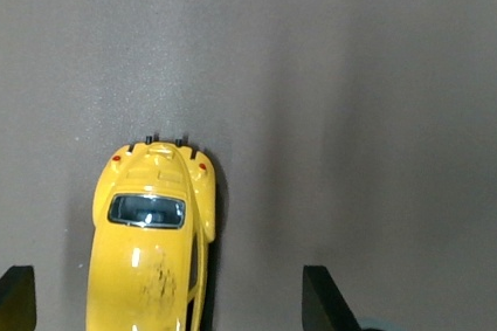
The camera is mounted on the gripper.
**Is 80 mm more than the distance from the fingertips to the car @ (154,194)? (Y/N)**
Y

